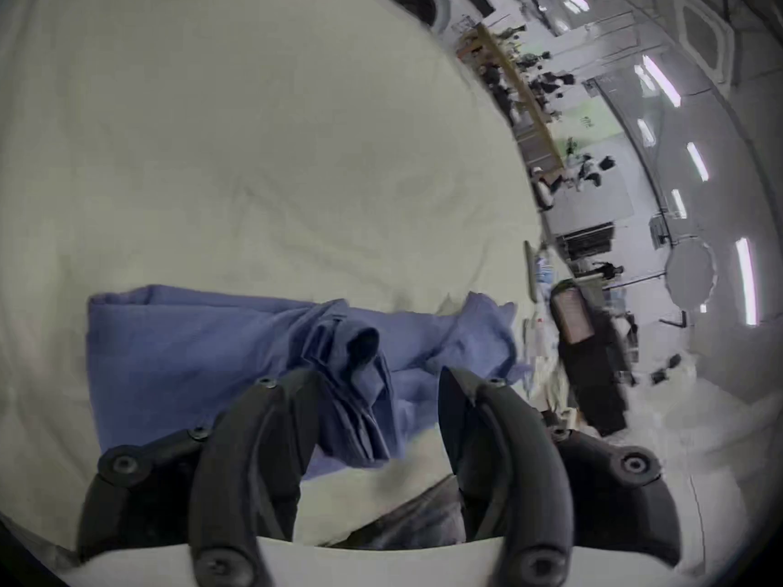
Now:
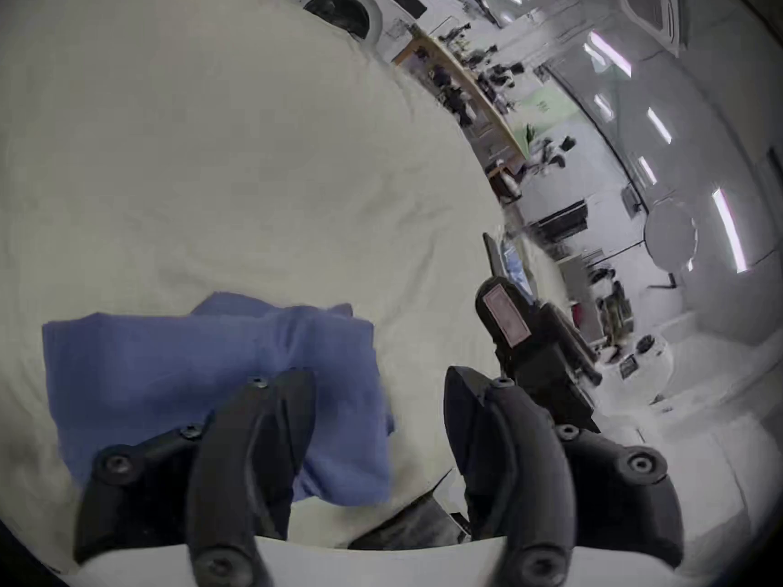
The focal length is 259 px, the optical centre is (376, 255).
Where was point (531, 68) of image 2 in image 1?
[581, 81]
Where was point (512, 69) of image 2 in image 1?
[563, 79]
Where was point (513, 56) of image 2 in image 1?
[564, 66]
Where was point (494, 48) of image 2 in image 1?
[546, 55]
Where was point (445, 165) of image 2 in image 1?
[499, 169]
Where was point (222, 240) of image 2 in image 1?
[330, 215]
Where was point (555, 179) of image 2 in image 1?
[588, 196]
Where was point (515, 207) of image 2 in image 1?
[544, 216]
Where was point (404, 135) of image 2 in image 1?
[470, 135]
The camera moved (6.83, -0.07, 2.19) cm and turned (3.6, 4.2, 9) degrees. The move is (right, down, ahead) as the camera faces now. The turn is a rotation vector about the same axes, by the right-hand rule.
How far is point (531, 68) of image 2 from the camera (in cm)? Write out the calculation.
In image 1: (581, 81)
Lens distortion: too large to triangulate
Depth ≈ 461.4 cm
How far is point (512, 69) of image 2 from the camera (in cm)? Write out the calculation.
In image 1: (563, 79)
Lens distortion: too large to triangulate
Depth ≈ 309.0 cm
